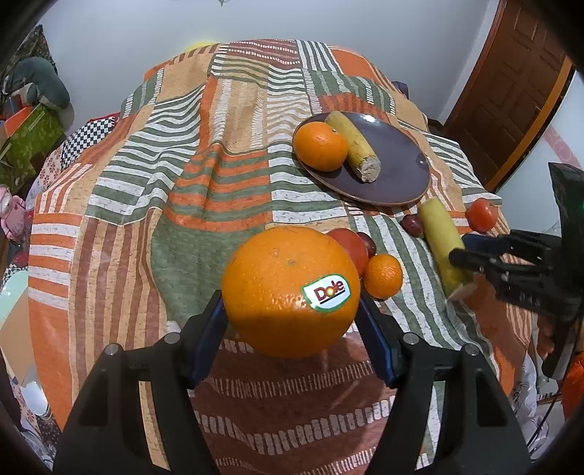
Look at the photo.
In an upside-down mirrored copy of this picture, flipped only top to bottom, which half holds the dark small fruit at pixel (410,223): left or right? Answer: right
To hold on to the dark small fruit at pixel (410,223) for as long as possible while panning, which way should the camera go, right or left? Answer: right
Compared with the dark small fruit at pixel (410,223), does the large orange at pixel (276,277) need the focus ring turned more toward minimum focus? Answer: yes
